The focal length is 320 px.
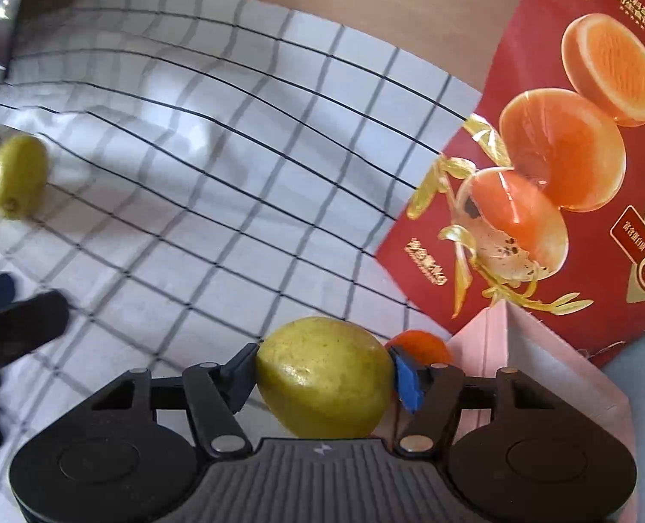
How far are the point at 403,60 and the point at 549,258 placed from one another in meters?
0.184

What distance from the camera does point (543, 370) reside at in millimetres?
192

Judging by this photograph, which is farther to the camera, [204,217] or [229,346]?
[204,217]

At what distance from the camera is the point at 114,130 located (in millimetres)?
203

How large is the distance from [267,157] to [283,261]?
7.9 centimetres

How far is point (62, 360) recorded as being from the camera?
0.404ft

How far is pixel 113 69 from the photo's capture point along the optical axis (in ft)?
0.677

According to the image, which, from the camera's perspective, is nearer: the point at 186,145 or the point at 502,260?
the point at 502,260

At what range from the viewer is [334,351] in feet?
0.376

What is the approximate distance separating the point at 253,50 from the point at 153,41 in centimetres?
10.1

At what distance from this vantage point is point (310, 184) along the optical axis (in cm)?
24.3

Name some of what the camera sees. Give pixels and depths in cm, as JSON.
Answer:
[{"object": "dimpled yellow-green lemon", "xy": [326, 378], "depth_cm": 10.8}, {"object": "pale pink cardboard box", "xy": [529, 363], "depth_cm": 19.4}]

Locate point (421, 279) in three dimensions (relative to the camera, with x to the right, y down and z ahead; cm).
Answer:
(7.6, 1.3, 23.9)

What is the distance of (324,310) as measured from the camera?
0.214 metres

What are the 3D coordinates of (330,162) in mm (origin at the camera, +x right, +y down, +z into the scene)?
(6, -79, 246)

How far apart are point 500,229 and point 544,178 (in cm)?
4.6

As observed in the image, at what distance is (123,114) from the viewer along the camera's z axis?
21.4 cm

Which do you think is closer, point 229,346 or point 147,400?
point 147,400
